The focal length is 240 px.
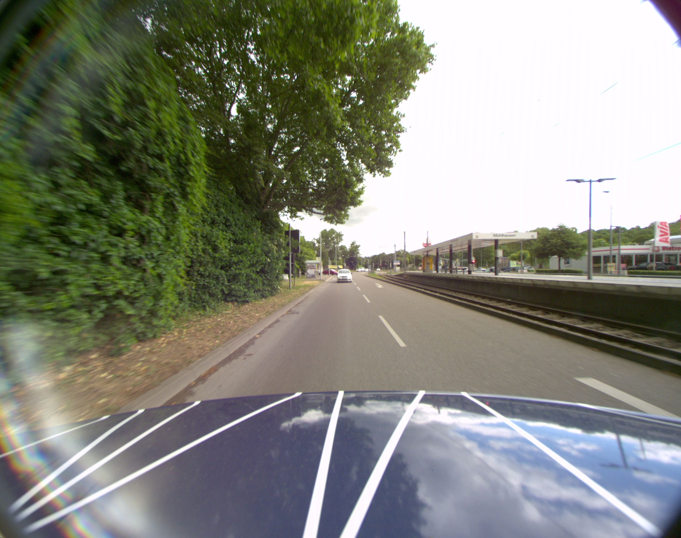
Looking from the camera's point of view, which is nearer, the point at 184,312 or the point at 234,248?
the point at 184,312

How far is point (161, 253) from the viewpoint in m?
4.19

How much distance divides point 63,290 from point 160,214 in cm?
193

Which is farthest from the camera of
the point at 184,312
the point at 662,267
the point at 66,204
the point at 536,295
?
the point at 662,267

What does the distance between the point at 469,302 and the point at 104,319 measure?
11.8 metres

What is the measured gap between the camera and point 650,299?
6.05 meters

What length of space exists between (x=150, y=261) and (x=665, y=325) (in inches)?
474

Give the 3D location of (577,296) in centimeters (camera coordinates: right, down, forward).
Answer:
(855, 91, 869)

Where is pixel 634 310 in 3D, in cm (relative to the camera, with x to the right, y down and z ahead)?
(849, 113, 693)

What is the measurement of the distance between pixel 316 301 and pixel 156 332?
8.27 m

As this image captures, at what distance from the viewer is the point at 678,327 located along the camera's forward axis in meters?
6.05

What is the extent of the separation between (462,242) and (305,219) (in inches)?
499

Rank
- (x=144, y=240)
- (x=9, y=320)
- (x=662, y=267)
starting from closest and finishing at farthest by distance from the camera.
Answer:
(x=9, y=320) < (x=144, y=240) < (x=662, y=267)

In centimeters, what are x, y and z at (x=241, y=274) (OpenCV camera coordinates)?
(-368, 9, 874)

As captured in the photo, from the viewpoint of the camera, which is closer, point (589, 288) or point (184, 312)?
point (184, 312)

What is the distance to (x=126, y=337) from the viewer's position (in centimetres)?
405

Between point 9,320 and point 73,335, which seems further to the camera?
point 73,335

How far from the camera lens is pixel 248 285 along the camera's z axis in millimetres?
8966

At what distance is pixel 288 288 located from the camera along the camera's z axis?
61.3 ft

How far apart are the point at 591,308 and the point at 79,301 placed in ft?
42.5

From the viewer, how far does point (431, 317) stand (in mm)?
7861

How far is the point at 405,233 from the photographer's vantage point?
37.1 m

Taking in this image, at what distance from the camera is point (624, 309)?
721cm
